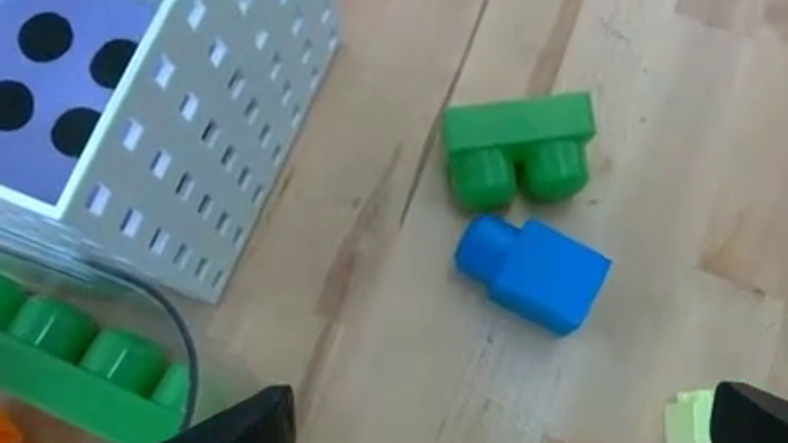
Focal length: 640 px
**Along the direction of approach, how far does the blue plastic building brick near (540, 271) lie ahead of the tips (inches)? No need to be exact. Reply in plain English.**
Counting only the direction the gripper points, the blue plastic building brick near (540, 271) is ahead of the jaw tips by 6 inches.

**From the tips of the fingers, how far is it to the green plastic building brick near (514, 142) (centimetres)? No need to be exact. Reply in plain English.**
Straight-line range from the fingertips to the green plastic building brick near (514, 142): 17 centimetres.

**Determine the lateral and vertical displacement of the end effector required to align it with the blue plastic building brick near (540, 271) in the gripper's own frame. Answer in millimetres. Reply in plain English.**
In the gripper frame, pointing the fingers straight at the blue plastic building brick near (540, 271) calls for a shift of 24 millimetres to the right and 21 millimetres down.

